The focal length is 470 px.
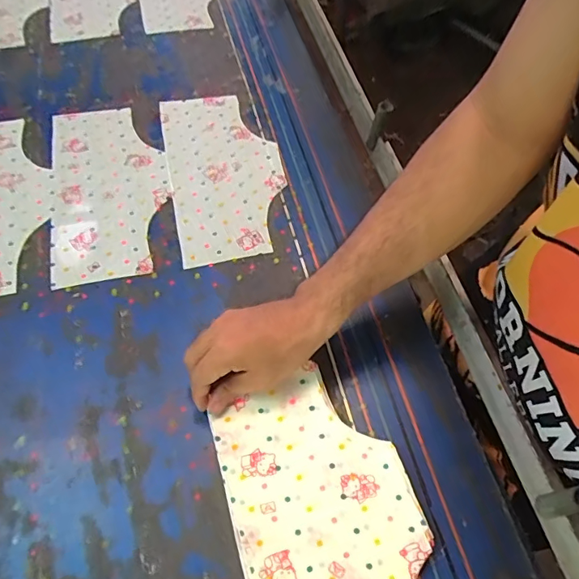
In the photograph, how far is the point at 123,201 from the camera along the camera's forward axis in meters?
0.630

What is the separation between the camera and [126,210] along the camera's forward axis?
621 mm

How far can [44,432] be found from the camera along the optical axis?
1.494ft

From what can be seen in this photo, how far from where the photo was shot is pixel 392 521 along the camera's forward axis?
389 mm

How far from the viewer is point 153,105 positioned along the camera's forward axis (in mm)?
749

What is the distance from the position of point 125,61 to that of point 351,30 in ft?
6.115

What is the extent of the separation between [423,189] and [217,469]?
1.029 ft

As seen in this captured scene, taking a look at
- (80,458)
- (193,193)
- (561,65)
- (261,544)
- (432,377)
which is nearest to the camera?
(561,65)

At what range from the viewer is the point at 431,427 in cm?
46.3

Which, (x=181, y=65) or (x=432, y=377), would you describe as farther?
(x=181, y=65)

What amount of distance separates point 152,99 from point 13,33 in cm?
31.2

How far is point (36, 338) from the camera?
51.8 cm

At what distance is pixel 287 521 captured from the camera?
0.392m

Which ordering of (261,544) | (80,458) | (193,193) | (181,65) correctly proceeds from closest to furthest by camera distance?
1. (261,544)
2. (80,458)
3. (193,193)
4. (181,65)

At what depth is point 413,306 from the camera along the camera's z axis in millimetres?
539

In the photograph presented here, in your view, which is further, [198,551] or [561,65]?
[198,551]

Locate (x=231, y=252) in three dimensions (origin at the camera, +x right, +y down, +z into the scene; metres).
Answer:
(-0.070, -0.043, 0.579)

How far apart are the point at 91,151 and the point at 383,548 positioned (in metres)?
0.629

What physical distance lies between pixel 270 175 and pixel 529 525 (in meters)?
0.594

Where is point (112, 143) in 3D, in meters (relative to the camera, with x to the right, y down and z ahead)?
(-0.249, -0.203, 0.698)

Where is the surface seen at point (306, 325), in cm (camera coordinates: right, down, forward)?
(1.6, 3.4, 42.3)

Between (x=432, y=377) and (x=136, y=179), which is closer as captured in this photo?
(x=432, y=377)

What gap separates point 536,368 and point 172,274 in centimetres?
40.0
